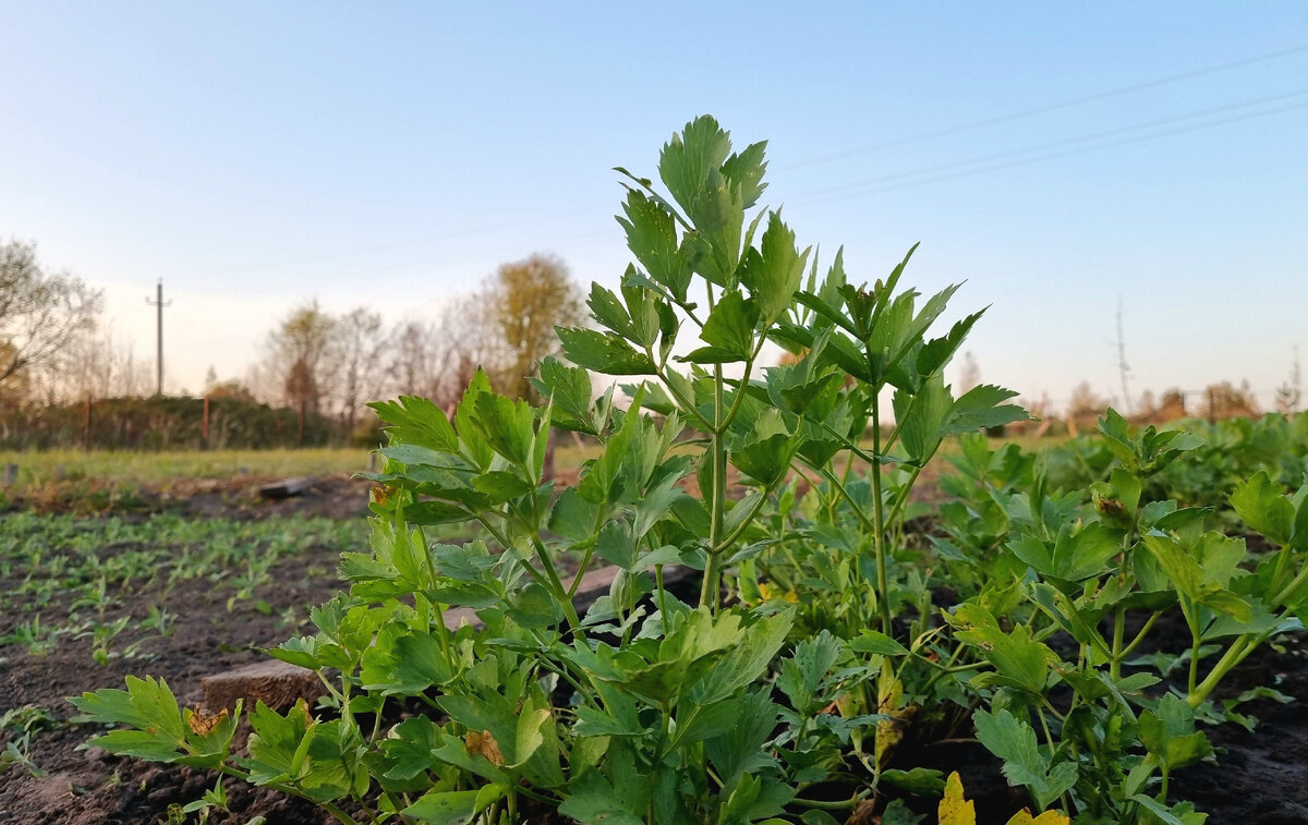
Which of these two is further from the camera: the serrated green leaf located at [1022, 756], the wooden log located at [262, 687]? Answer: the wooden log
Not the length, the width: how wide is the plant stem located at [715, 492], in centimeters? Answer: around 1.0 centimeters
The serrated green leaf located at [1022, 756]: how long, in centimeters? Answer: around 8.9 centimeters
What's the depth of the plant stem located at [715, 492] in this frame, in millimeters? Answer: around 781 millimeters
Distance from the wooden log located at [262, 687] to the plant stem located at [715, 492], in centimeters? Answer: around 77.1 centimeters
